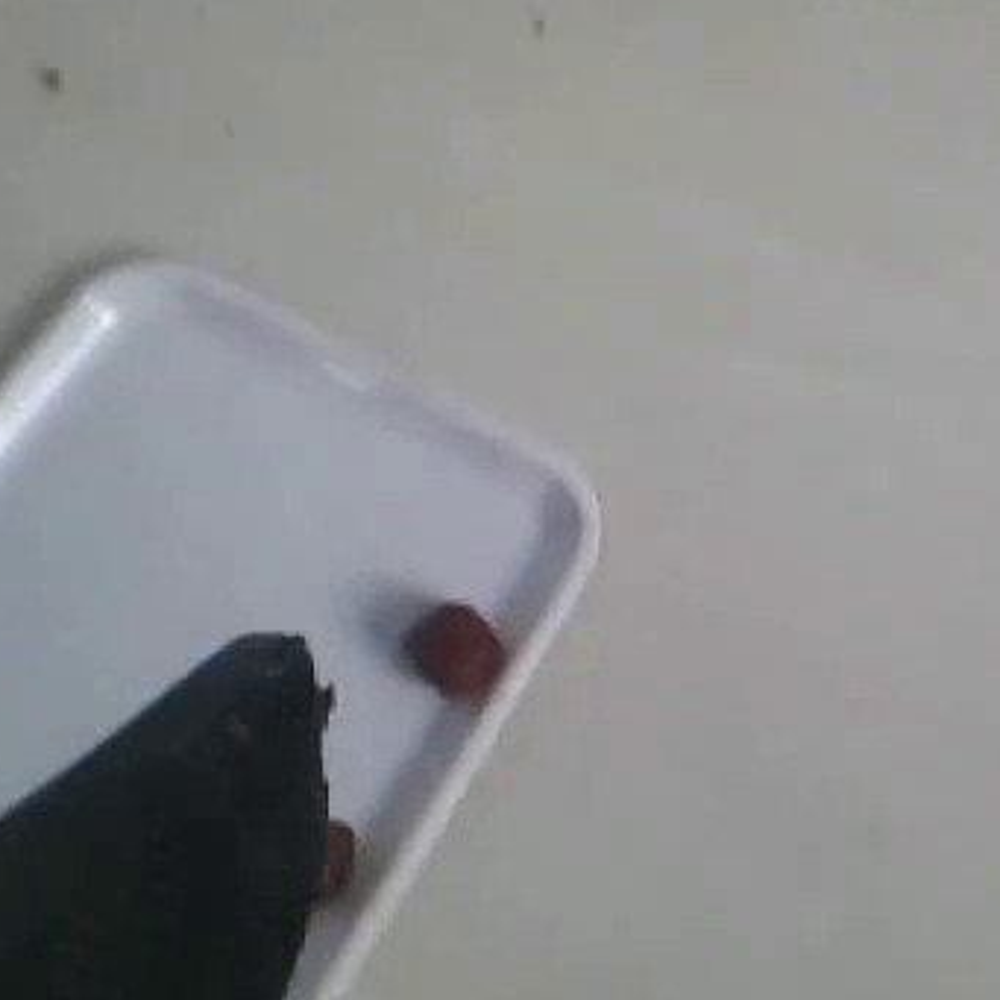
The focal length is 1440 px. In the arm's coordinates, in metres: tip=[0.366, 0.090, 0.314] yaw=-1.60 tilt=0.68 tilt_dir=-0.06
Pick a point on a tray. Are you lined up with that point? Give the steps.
Tray: pixel (186, 476)
Spot straight below the gripper: (639, 797)
Error right in the picture: about -0.145 m
Error up in the picture: about 0.096 m
Picture right, in the arm's axes = (cos(yaw), sin(yaw)) = (cos(-1.60), sin(-1.60)) = (-0.029, -1.000)
Picture up, in the arm's axes = (-sin(yaw), cos(yaw)) = (1.000, -0.029)
Move = error right * picture right + error up * picture up = -0.145 * (-0.029, -1.000) + 0.096 * (1.000, -0.029) = (0.100, 0.142) m
Goal = tip + move = (0.366, 0.090) + (0.100, 0.142) = (0.466, 0.232) m
Length of the move = sqrt(0.100^2 + 0.142^2) = 0.174 m
Lined up (within 0.02 m)? 0.174 >= 0.02, so no
